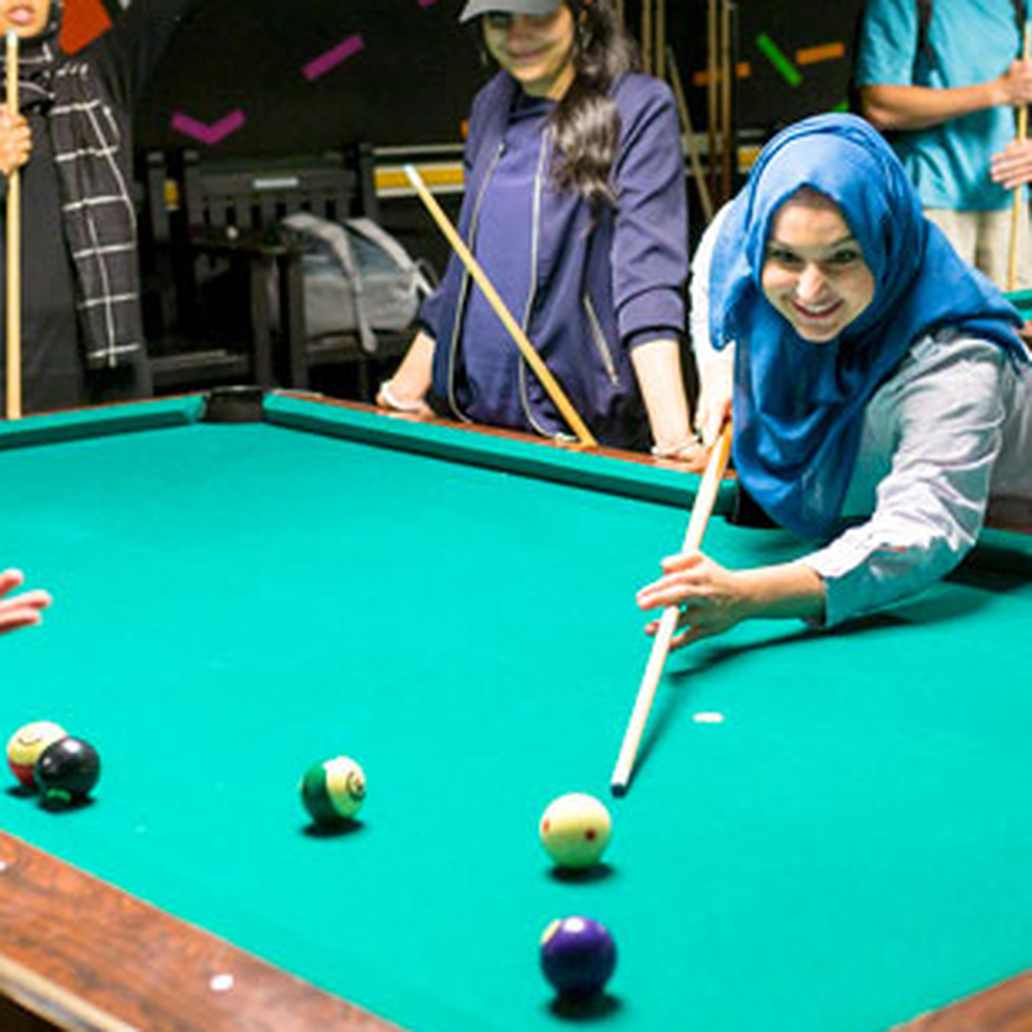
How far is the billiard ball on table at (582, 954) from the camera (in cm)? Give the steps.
Edge pixels: (577, 915), (577, 1003)
True span ~ 5.0 cm
Apparent span = 1003 - 915 = 88 px
Focal length ~ 2100 px
Distance = focal length * true span / apparent span = 2100 * 5.0 / 88 = 119.3 cm
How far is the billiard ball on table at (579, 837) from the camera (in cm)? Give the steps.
Edge pixels: (575, 792), (575, 872)
True span ~ 5.3 cm
Apparent span = 872 - 792 = 80 px
Distance = focal length * true span / apparent span = 2100 * 5.3 / 80 = 139.1 cm
